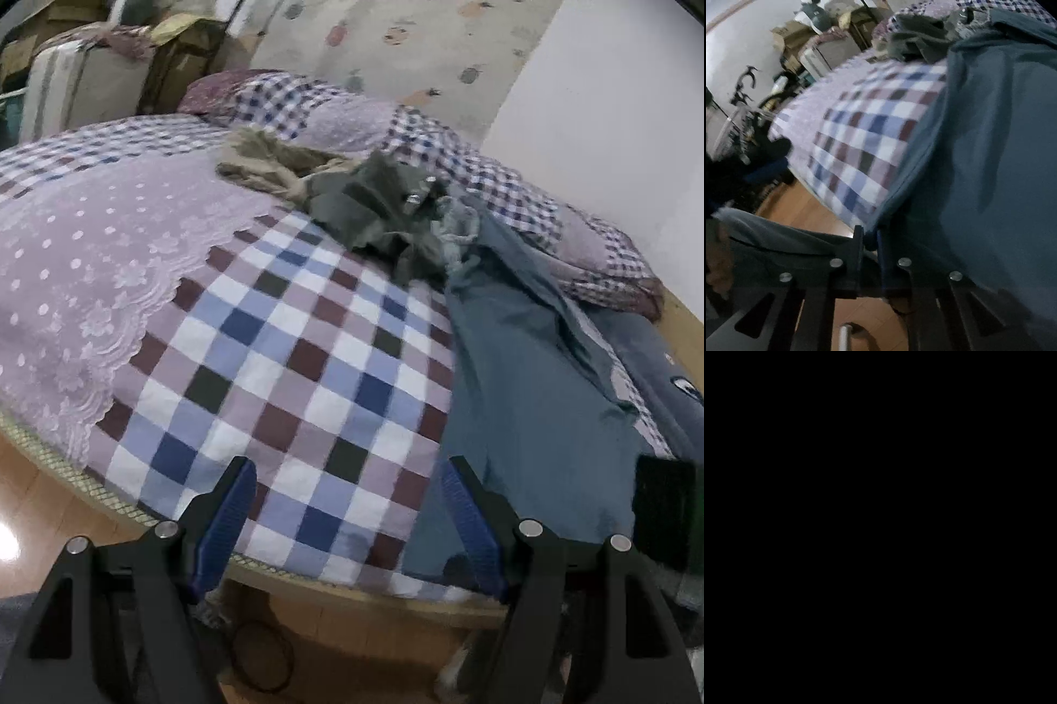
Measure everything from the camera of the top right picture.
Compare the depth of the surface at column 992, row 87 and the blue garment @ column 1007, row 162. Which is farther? That's the surface at column 992, row 87.
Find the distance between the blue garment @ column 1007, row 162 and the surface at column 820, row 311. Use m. ~0.137 metres
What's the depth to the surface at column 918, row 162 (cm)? Around 12.4 centimetres.
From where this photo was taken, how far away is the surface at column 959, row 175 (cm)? Roughly 11.5 centimetres.
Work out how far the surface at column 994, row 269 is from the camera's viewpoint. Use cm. Somewhere near 7.7 centimetres.
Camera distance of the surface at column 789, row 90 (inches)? 50.4 inches, roughly.
